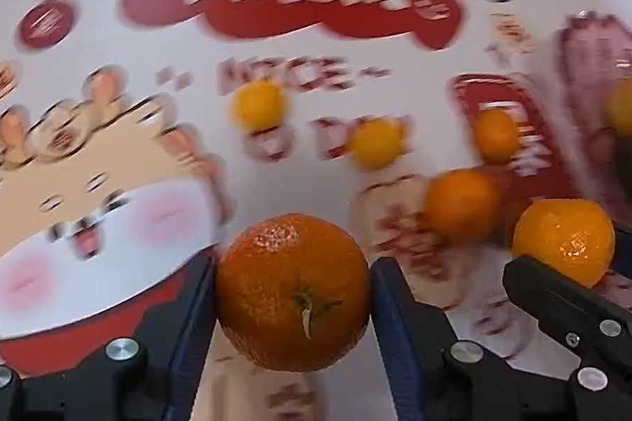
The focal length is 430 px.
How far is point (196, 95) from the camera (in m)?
0.29
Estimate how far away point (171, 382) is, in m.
0.07
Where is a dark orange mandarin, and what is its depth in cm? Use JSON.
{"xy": [294, 290], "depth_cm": 9.8}
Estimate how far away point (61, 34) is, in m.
0.30
